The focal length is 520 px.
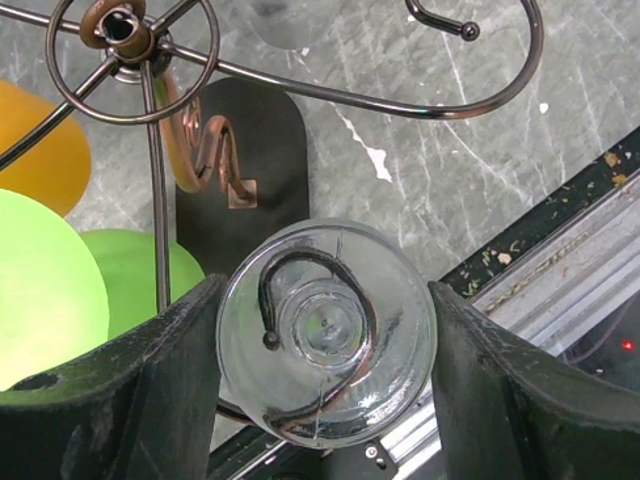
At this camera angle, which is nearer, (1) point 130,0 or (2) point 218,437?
(1) point 130,0

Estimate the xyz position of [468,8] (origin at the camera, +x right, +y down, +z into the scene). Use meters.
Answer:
(0.150, -0.233, 0.504)

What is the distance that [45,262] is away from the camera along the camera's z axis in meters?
0.140

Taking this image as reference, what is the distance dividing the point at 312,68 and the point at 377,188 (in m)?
0.132

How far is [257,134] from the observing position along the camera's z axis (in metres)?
0.469

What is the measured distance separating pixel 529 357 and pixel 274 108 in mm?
413

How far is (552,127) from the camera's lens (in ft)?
1.642

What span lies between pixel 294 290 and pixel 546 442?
2.87 inches

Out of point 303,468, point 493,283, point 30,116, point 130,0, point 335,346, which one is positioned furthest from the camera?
point 493,283

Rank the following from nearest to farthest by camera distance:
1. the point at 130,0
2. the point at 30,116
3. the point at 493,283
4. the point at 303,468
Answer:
1. the point at 130,0
2. the point at 30,116
3. the point at 303,468
4. the point at 493,283

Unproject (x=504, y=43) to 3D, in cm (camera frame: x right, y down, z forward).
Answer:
(18.5, -19.7, 50.4)

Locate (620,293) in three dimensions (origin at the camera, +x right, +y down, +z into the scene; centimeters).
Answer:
(29.4, 5.2, 49.2)

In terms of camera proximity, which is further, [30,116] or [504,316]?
[504,316]

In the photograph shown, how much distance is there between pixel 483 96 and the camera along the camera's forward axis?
0.499 metres

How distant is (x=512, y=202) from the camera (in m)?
0.494

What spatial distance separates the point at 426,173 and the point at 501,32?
16.7cm

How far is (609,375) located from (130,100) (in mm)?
539

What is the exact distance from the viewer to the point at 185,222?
1.521ft

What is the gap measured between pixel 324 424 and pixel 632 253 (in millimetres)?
478

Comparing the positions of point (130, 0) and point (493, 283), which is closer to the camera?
point (130, 0)

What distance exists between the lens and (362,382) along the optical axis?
0.129 metres

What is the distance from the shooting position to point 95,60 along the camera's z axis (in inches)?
19.09

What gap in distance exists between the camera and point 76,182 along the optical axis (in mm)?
292
